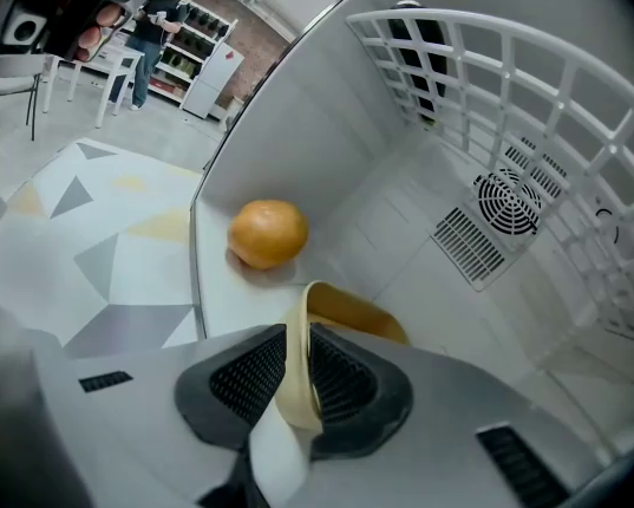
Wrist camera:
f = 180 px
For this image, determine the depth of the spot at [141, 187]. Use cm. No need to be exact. The spot at [141, 187] sits about 17 cm away.
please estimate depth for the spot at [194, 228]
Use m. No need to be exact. Somewhere near 0.17 m.
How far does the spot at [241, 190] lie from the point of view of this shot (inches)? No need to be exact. Roughly 7 in.
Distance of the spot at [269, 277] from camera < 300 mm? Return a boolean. True
